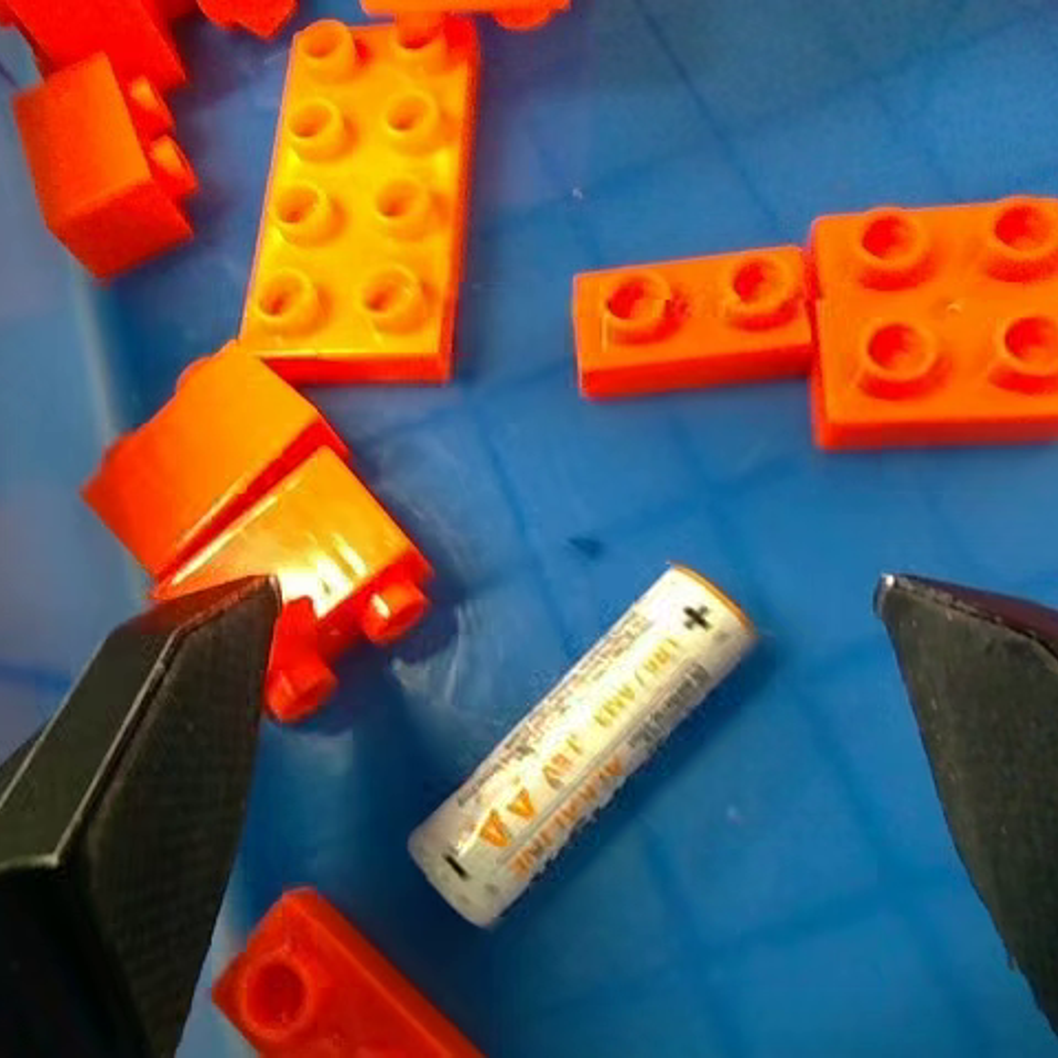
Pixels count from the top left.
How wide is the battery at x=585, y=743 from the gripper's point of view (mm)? 14
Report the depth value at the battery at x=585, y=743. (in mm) 105
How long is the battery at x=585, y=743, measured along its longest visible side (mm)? 51
